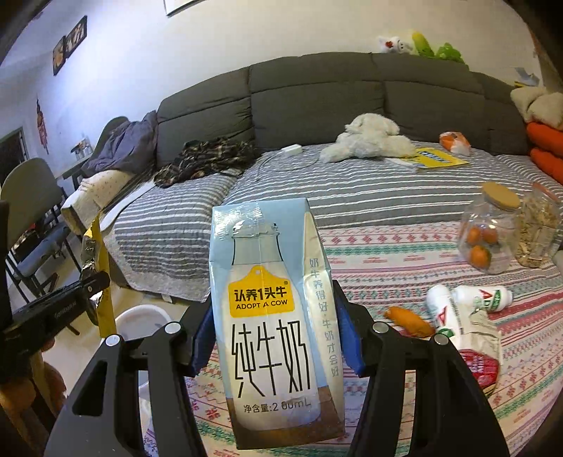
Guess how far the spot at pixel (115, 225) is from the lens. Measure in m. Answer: Approximately 0.597 meters.
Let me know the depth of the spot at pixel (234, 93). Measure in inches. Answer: Approximately 32.8 inches.
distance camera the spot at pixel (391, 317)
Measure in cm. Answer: Approximately 23.7 centimeters.
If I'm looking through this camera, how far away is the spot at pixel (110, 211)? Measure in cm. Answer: Approximately 69.0 centimeters.
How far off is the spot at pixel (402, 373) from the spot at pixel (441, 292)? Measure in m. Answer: Approximately 0.240 meters.
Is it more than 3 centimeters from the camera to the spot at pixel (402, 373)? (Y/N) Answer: Y.
